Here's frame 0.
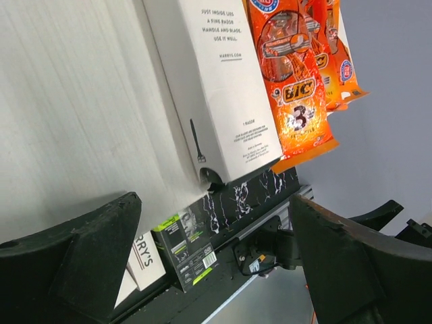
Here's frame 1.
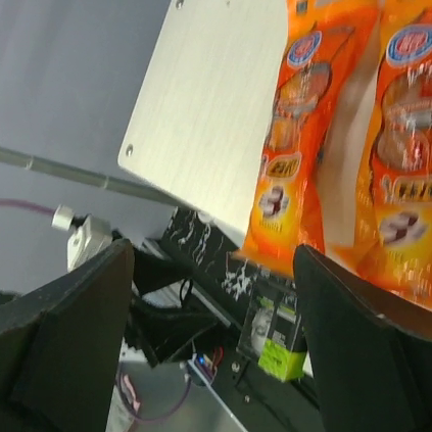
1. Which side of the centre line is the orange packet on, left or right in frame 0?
right
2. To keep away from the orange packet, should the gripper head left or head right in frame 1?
left
